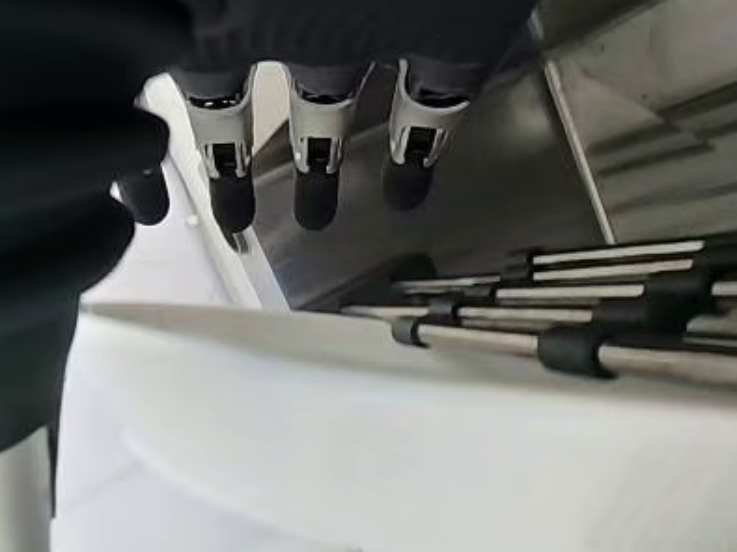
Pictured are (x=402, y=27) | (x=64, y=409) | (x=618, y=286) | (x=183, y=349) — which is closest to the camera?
(x=402, y=27)

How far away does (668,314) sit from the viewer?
0.13 metres

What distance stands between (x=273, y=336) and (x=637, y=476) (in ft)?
0.23

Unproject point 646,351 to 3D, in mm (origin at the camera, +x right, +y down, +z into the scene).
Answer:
(51, 15, 122)

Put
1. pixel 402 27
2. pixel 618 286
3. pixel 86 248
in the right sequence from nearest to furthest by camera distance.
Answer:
1. pixel 86 248
2. pixel 402 27
3. pixel 618 286

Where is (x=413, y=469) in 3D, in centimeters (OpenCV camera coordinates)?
(0.8, 3.8, 11.7)

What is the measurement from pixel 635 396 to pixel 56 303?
99 mm

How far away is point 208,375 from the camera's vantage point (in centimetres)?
11.9

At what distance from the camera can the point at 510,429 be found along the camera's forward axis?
0.366 feet

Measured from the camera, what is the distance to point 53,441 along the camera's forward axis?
0.230ft

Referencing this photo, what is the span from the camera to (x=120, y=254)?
0.219ft

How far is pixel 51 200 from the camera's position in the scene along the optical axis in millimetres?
52

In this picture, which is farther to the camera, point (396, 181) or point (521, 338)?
point (396, 181)

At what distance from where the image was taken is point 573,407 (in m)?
0.11

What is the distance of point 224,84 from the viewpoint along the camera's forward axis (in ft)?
0.42

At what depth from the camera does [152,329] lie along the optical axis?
12.4cm

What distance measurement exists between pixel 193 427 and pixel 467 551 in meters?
0.06

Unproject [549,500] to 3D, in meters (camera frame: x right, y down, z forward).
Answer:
(0.033, 0.042, 0.115)

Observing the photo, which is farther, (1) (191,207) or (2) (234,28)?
(1) (191,207)

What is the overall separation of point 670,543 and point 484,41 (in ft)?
0.31

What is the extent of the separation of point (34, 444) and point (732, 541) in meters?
0.12

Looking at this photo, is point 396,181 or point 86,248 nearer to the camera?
point 86,248
